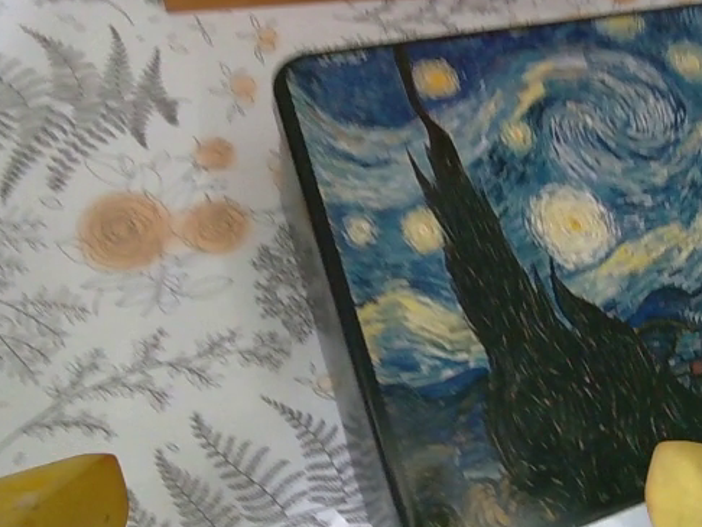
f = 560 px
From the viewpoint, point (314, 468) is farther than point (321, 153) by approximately 43mm.
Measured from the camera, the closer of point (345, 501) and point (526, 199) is point (526, 199).
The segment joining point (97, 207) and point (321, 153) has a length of 132mm.
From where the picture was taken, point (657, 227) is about 196mm away.
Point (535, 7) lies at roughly 348mm from the camera.
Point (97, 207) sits 267mm from the camera.
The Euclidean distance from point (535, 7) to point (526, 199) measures 214mm.
